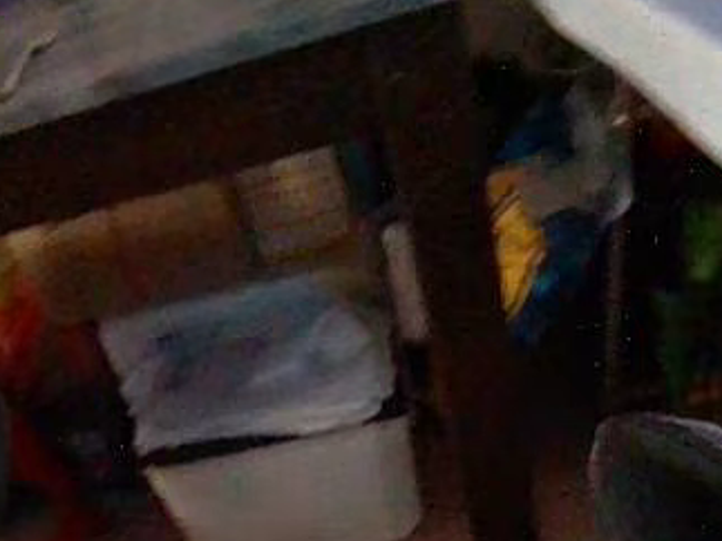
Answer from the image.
Prompt: Say which is nearer to the lens: the point at (124, 137) or the point at (92, 262).
Response: point at (124, 137)

Prompt: Say which is nearer to the lens: the point at (293, 289) or the point at (168, 425).
Response: point at (168, 425)

Prompt: Where along the depth axis is the point at (669, 392), counting from the camera, in millimeters?
Response: 1127

